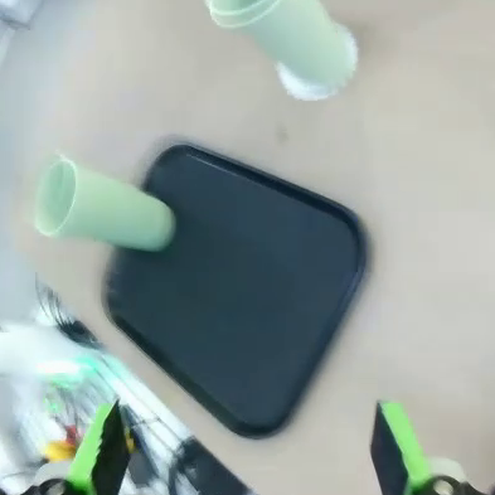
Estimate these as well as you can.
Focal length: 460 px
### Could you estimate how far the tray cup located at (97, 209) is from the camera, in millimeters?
473 mm.

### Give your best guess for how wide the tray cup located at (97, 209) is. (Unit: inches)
2.9 in.

